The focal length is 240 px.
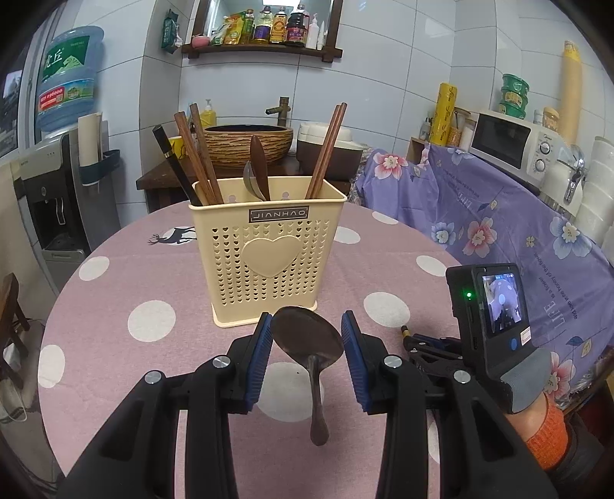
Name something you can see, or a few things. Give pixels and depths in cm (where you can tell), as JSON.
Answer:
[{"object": "rice cooker", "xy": [345, 161], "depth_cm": 73.2}, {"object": "black chopstick", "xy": [175, 165], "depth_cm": 13.6}, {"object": "metal spoon", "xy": [307, 342], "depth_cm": 11.1}, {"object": "microwave", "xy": [510, 142]}, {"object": "wooden basin", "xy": [248, 142]}, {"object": "water dispenser", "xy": [58, 184]}]

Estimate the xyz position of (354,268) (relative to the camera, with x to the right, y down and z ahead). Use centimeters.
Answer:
(7.8, 1.9, 38.8)

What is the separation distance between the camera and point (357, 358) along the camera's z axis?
85mm

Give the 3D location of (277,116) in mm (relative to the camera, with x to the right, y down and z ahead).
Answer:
(-151, -699, 1016)

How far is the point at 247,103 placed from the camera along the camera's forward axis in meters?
0.952

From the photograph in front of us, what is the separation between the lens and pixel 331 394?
0.685 ft

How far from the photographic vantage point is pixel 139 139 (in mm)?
622

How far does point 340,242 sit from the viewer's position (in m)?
0.452

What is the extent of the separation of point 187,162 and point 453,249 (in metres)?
1.143

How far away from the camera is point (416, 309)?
1.060ft

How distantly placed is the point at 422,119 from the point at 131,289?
1503 mm

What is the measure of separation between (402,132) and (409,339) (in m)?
1.270

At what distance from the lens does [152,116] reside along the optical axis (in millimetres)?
663

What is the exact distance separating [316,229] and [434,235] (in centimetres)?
86.8

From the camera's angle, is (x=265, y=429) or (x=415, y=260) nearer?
(x=265, y=429)

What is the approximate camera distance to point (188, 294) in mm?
293

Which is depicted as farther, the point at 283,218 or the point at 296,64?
the point at 296,64
